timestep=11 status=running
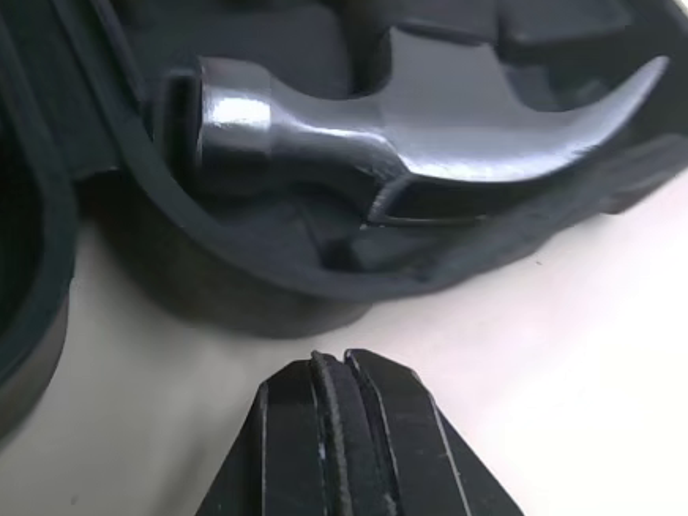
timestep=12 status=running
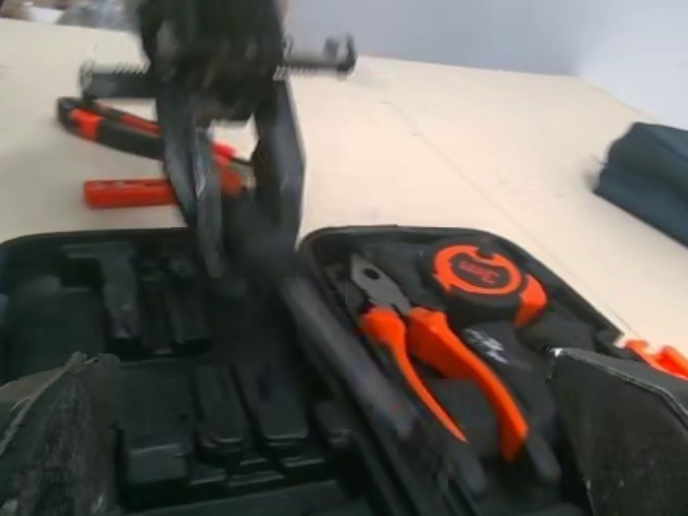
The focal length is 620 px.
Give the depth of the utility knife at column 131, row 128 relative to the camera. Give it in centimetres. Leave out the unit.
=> 44.6
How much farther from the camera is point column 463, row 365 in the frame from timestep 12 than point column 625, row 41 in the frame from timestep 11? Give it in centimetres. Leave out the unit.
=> 11.3
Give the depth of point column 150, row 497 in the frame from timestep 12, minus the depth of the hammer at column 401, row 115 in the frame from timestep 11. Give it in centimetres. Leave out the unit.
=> 7.6
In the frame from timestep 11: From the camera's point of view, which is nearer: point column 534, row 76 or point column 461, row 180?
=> point column 461, row 180
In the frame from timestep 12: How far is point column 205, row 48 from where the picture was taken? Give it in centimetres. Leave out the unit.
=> 22.0
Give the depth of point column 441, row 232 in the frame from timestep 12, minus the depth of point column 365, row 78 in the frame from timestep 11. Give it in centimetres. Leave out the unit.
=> 24.0
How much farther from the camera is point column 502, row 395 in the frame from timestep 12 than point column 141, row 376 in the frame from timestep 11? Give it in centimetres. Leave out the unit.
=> 15.6
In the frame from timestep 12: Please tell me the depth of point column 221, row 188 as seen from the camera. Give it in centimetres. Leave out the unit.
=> 23.6
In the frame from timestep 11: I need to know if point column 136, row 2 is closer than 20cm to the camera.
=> yes
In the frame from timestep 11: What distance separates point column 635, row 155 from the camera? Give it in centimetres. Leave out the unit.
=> 13.5
